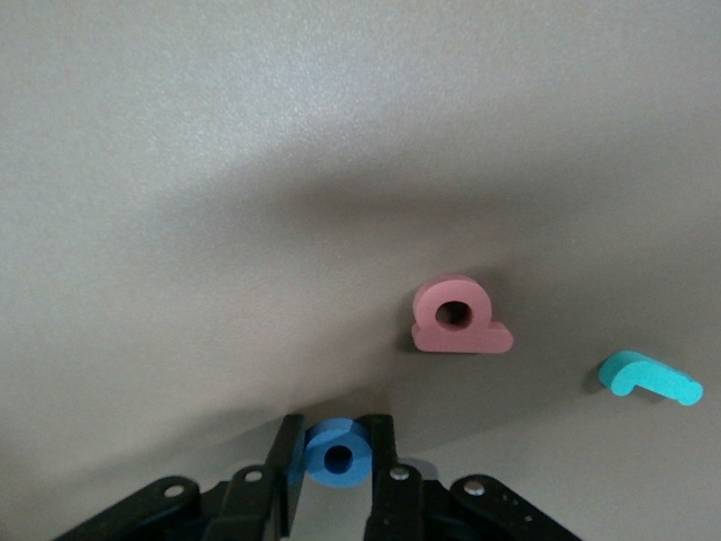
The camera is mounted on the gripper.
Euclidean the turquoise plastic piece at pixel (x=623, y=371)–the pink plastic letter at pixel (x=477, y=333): 53 millimeters
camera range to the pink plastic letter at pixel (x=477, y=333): 142 millimeters
